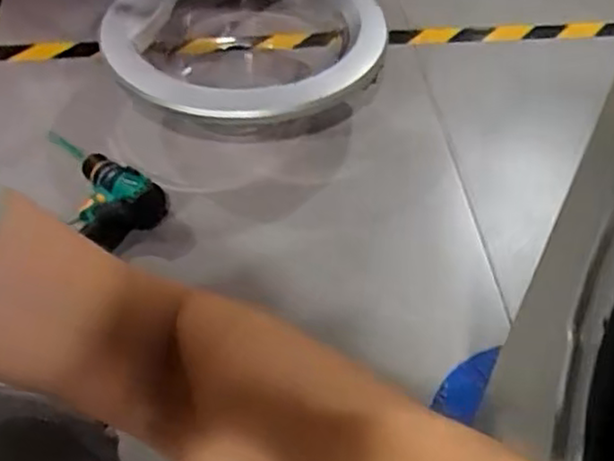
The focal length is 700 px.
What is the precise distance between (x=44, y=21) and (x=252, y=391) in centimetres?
123.3

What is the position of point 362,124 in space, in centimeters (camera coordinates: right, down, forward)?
(9.0, -17.3, 113.2)

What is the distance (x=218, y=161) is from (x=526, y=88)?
60.7cm

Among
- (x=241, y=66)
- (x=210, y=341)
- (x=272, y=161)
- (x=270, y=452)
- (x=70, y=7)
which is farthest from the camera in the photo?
(x=70, y=7)

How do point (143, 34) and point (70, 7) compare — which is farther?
point (70, 7)

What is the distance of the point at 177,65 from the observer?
1.148 meters

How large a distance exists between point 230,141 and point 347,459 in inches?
34.68

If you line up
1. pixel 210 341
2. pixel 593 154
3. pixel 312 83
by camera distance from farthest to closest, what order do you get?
1. pixel 312 83
2. pixel 593 154
3. pixel 210 341

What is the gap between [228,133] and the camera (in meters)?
1.103

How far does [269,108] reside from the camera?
93.3 centimetres

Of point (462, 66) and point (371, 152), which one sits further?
point (462, 66)

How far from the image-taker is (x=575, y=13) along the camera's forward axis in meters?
1.348

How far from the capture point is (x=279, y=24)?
4.156 feet

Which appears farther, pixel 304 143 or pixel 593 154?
pixel 304 143

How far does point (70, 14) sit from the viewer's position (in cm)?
133.7

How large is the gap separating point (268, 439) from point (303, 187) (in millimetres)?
748

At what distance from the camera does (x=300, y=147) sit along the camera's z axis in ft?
3.542

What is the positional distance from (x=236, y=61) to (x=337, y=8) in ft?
0.655

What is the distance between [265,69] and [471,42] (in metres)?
0.381

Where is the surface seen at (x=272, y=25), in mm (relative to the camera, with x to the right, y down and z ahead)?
(-63, -379, 1287)

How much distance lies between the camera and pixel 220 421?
0.300 m

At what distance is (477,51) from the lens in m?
1.259

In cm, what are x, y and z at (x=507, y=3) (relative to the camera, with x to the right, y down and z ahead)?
(41.4, -46.9, 142.6)
